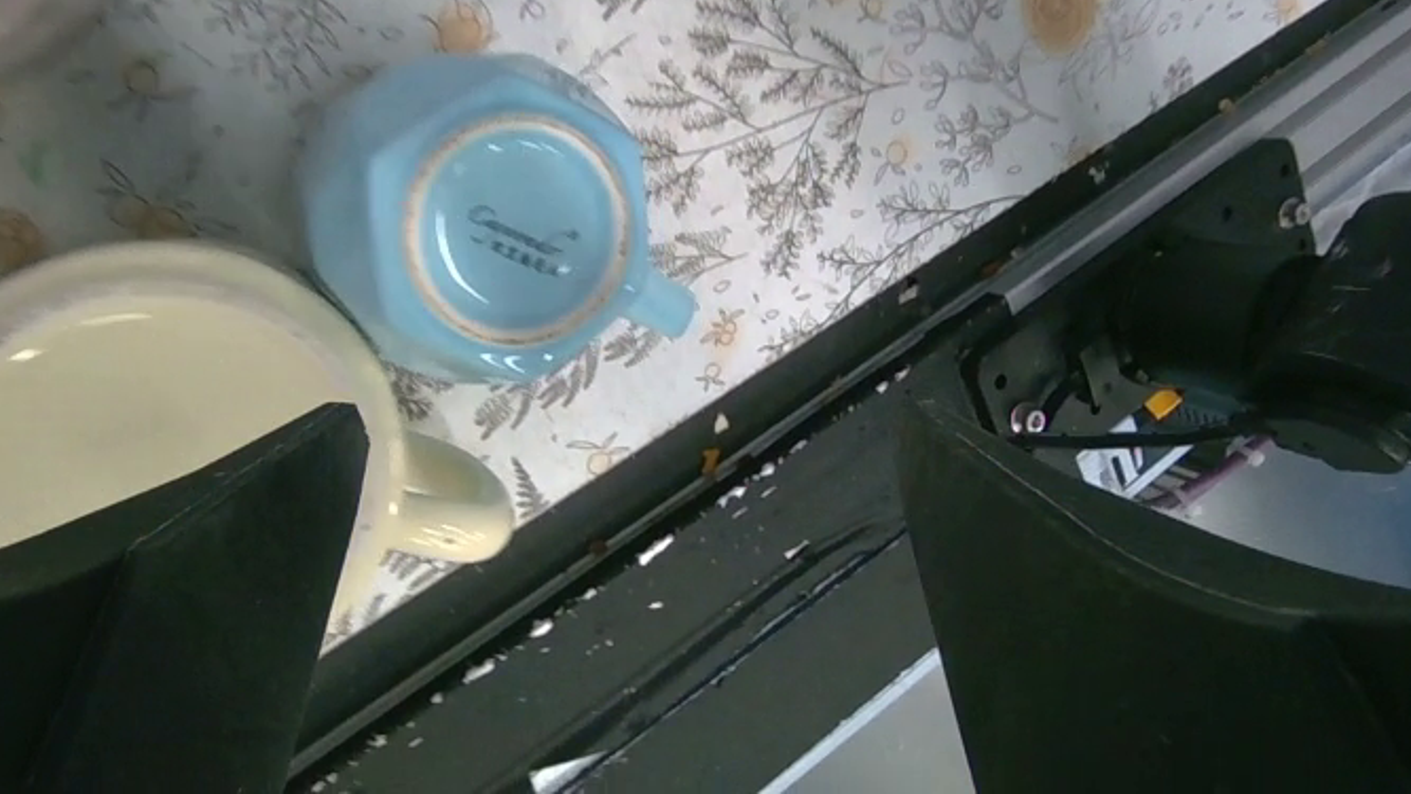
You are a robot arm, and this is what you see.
Which image half, right or left, should the arm drop a lid in so it shares a side with the blue mug at (x=472, y=164)?
1. left
2. right
Answer:
1
If x were measured leftward from the right edge, which of the blue mug at (x=472, y=164) and the image centre would have the higher x, the object or the centre?
1. the centre
2. the object
Answer:
2
